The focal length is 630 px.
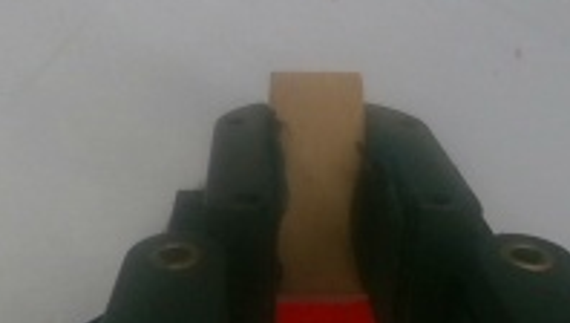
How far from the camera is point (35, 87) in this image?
0.658 feet

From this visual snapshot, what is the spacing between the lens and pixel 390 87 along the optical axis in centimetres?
22.2

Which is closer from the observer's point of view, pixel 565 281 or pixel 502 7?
pixel 565 281

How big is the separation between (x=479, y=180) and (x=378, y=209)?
0.445ft

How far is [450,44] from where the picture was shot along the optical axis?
0.769ft

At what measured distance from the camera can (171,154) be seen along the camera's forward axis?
0.20 meters

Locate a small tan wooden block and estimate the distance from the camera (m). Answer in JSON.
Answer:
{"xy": [318, 105], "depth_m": 0.102}

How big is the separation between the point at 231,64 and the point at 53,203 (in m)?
0.07

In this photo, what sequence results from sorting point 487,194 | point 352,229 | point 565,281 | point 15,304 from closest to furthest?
point 565,281, point 352,229, point 15,304, point 487,194

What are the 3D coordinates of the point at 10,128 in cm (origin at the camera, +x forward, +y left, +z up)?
(19.3, 8.6, 1.0)

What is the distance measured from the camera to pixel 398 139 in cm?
9.4

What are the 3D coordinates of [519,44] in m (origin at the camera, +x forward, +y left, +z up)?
(0.240, -0.089, 0.045)

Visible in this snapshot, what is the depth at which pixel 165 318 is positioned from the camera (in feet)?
0.21

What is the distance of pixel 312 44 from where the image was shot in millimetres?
224

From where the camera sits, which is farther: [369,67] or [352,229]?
[369,67]

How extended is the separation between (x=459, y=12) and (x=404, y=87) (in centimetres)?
4.4

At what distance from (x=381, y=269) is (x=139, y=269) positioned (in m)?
0.03

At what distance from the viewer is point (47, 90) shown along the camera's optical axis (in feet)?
0.66
